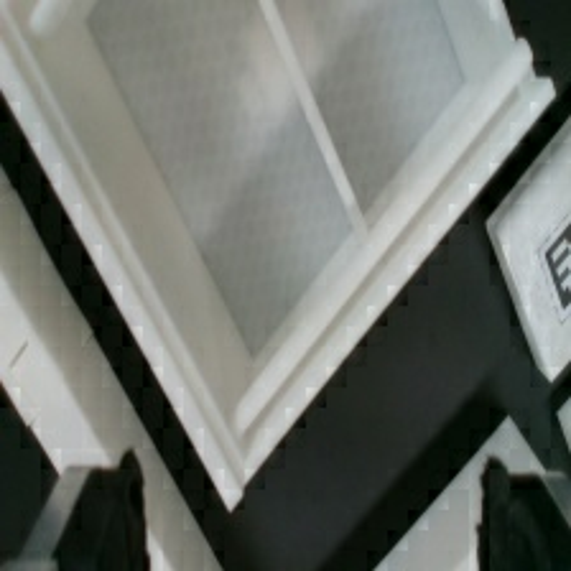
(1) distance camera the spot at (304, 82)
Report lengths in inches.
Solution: 5.6 inches
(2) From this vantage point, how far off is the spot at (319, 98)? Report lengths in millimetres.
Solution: 180 millimetres
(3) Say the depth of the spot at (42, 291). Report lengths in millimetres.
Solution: 177 millimetres
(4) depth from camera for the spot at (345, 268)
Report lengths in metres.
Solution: 0.144 metres
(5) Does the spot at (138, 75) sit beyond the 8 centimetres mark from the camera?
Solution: Yes
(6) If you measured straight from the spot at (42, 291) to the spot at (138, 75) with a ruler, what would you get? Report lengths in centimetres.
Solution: 6.8 centimetres
